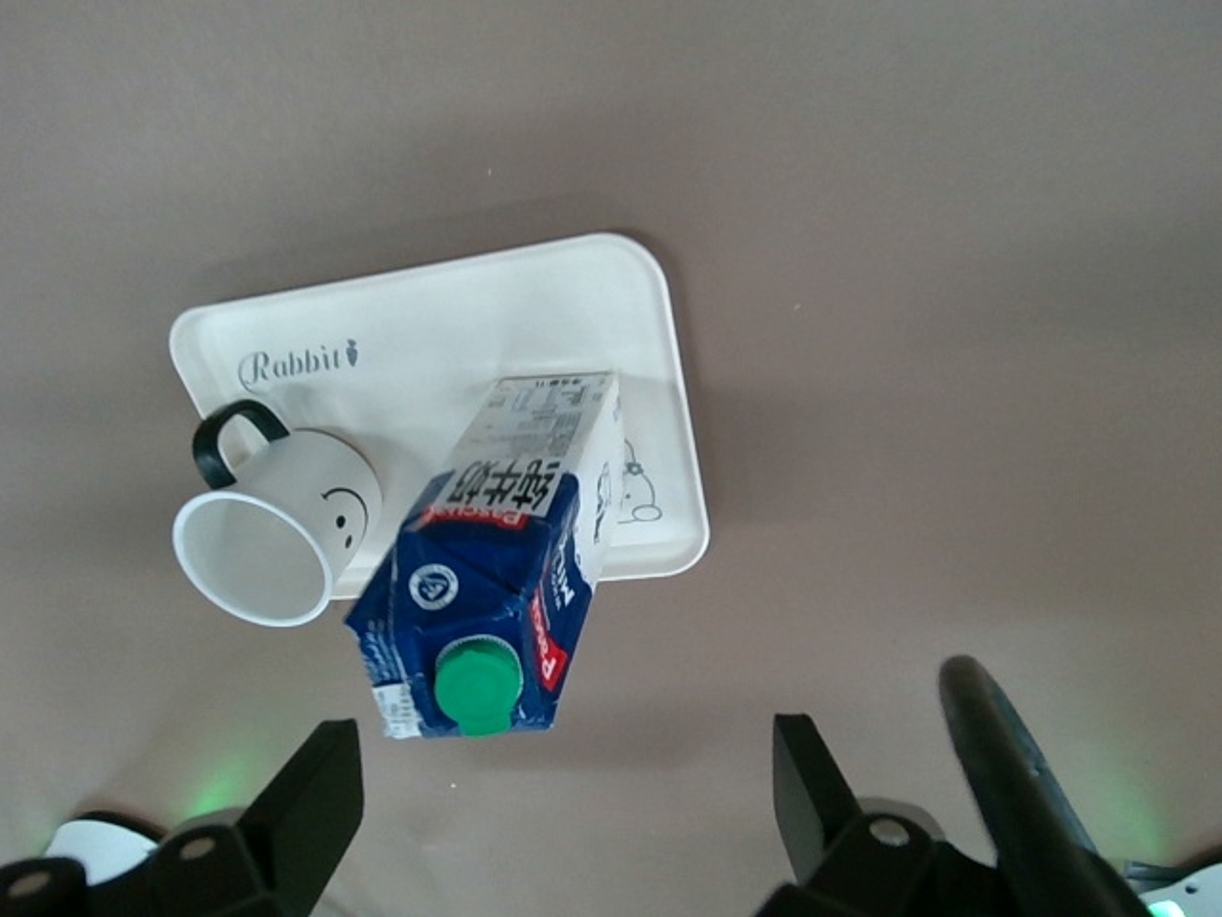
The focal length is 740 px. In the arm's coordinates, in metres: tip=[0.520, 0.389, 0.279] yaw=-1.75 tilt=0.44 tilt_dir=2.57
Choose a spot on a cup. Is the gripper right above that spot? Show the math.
Cup: pixel (264, 543)
Spot straight below the gripper: (680, 316)
Offset right in the image ≈ -0.248 m
Offset up in the image ≈ -0.137 m
Image right, in the arm's axes = (cos(yaw), sin(yaw)) = (cos(-1.75), sin(-1.75)) = (-0.178, -0.984)
Image up, in the arm's axes = (-sin(yaw), cos(yaw)) = (0.984, -0.178)
Move = offset right × image right + offset up × image up = -0.248 × (-0.178, -0.984) + (-0.137) × (0.984, -0.178) = (-0.091, 0.268) m
New position = tip + move = (0.520, 0.389) + (-0.091, 0.268) = (0.429, 0.657) m
Length of the move = √((-0.091)² + 0.268²) = 0.283 m
Lined up (within 0.02 m)? 0.283 ≥ 0.02, so no
